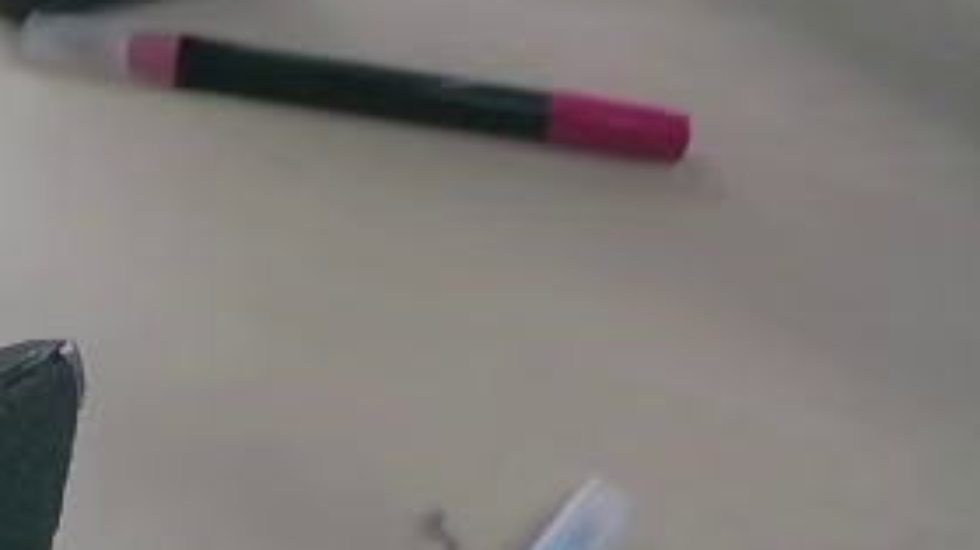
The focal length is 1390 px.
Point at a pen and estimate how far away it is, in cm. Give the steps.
Pixel: (155, 57)
Opposite edges: (34, 40), (689, 137)
Size in the image = √((689 - 34)² + (137 - 40)²) = 662 px
True size ≈ 14.2 cm
Depth = focal length · true size / size in the image = 1390 · 14.2 / 662 = 29.8 cm
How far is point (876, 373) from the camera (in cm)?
26.2
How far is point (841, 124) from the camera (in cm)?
32.3
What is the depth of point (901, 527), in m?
0.23
